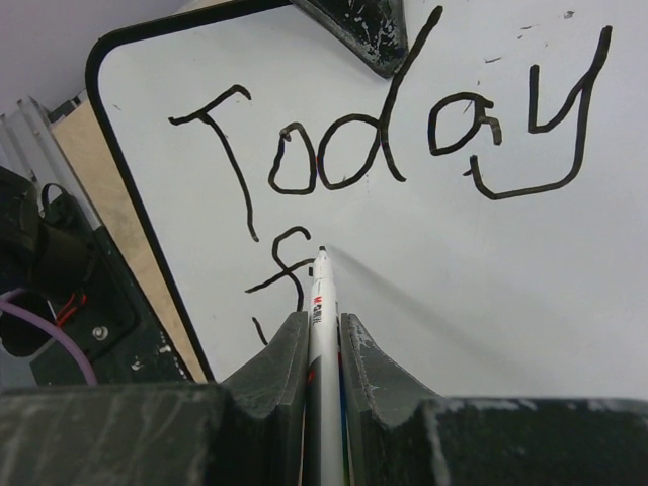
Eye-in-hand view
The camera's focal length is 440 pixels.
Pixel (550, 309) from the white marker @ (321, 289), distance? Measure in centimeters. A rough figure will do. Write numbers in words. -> eleven centimetres
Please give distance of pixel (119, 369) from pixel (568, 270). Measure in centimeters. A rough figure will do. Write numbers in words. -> thirty-eight centimetres
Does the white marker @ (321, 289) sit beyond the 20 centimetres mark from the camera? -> no
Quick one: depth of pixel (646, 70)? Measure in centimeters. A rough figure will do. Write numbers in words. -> fourteen centimetres
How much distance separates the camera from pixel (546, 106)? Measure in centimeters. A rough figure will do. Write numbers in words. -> fifteen centimetres
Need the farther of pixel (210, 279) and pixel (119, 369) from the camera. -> pixel (119, 369)
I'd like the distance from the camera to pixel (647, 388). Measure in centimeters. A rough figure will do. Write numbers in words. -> nineteen centimetres
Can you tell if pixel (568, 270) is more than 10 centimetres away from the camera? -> yes
